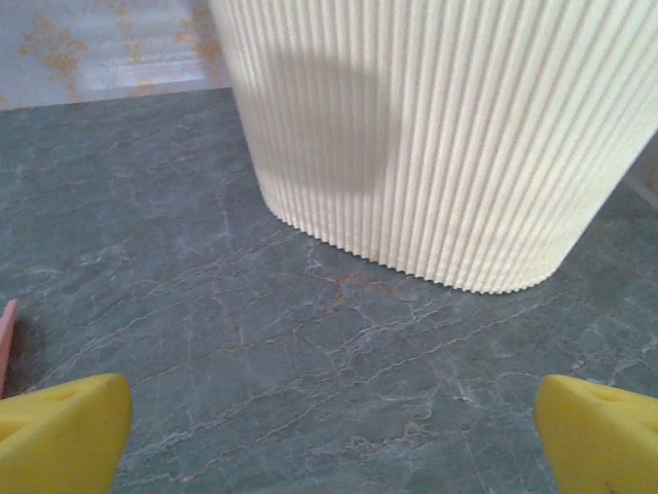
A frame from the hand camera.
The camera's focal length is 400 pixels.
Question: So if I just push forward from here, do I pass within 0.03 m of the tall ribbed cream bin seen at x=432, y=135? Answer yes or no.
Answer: No.

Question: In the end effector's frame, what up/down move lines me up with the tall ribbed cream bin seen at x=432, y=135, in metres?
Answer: 0.043 up

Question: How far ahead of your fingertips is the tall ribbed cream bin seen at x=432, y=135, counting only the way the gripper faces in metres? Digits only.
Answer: 0.087

